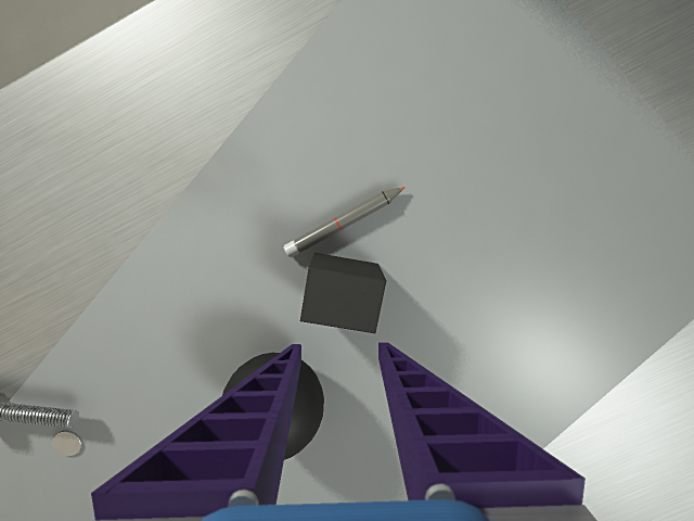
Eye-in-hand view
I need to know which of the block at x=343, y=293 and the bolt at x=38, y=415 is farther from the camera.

the bolt

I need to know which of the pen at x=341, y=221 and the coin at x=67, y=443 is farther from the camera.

the coin

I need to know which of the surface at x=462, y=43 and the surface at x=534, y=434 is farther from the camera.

the surface at x=534, y=434

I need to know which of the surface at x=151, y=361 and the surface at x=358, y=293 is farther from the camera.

the surface at x=151, y=361

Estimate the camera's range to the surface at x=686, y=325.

26.6 centimetres

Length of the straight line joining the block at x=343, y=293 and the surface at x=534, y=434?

20.5 centimetres

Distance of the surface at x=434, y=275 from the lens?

25.5 centimetres

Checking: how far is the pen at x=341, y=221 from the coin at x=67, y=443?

27.0 centimetres

